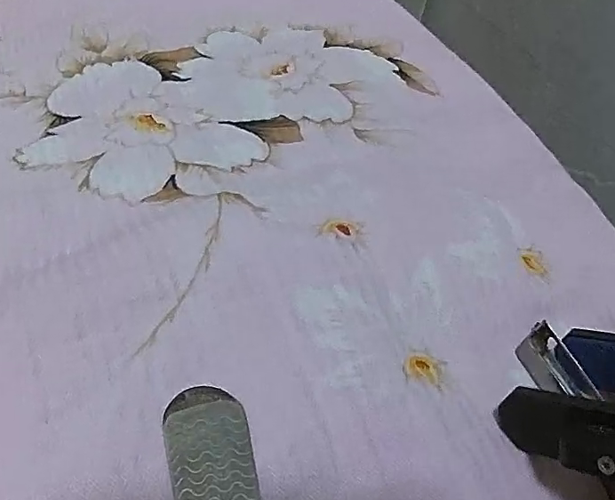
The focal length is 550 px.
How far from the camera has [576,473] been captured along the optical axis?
0.453 feet

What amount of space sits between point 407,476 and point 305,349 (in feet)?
0.144

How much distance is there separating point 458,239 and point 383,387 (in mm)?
68

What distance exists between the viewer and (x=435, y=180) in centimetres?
20.9

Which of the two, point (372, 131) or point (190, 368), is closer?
point (190, 368)

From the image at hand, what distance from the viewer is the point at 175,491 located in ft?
0.365

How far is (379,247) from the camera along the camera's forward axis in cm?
17.8

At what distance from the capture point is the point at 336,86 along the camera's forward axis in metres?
0.246

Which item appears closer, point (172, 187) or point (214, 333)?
point (214, 333)

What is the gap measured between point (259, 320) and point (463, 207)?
3.71 inches

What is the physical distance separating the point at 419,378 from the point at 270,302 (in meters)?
0.047

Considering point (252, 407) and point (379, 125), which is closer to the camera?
point (252, 407)

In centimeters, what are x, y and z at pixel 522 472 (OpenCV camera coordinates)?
(6.1, 5.7, 13.5)

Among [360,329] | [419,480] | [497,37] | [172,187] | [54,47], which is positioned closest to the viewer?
[419,480]

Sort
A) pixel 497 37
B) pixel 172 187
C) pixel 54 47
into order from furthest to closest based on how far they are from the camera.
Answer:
pixel 497 37 > pixel 54 47 > pixel 172 187

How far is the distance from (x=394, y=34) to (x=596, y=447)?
24.8 cm

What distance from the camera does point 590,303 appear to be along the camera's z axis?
18.3 centimetres

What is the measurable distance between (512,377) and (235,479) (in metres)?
0.090

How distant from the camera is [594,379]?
0.509 ft

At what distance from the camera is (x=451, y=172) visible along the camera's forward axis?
21.6cm

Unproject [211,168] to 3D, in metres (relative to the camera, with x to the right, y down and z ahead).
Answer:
(-0.033, -0.030, 0.195)

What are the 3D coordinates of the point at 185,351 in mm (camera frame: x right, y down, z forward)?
(-33, 27, 142)

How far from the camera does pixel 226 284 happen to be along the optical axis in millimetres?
158
